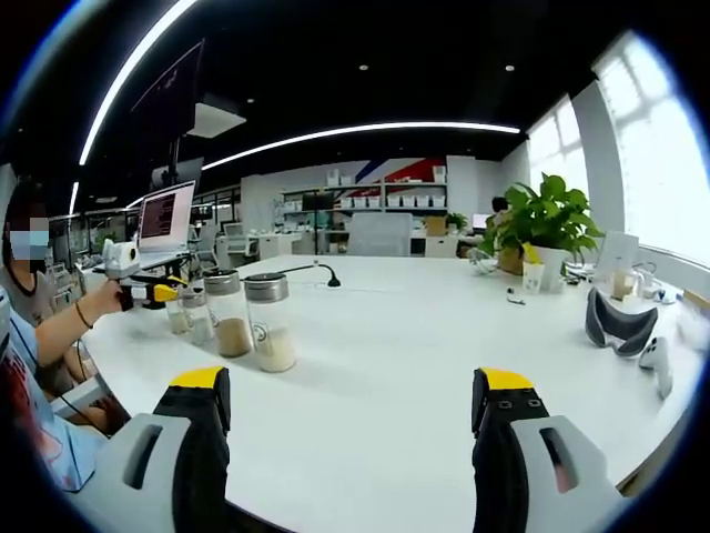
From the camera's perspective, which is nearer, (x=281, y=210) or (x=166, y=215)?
(x=166, y=215)

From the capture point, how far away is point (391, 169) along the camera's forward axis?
5191 mm

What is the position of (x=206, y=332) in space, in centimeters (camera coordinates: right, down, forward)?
(-24.5, 11.3, 32.4)

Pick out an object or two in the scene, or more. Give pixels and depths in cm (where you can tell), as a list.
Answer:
- person (33, 322)
- potted plant (549, 221): 49.9 cm
- grey headset (616, 322)

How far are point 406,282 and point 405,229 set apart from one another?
92.1cm

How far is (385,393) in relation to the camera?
23.2cm

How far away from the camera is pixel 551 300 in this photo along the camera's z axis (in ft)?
1.477

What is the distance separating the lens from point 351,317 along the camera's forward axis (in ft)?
1.495

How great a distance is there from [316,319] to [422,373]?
243 mm

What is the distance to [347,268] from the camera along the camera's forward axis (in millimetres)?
939

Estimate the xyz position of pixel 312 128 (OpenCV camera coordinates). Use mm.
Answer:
(-742, -2475, 3670)

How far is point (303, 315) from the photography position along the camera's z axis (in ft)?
1.510

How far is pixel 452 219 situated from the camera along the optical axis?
304.2 centimetres

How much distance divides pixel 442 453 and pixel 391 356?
6.88 inches

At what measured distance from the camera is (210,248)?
9.724 ft

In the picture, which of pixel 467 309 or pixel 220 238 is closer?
pixel 467 309

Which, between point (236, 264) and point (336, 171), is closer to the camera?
point (236, 264)

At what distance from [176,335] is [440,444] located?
1.473 ft
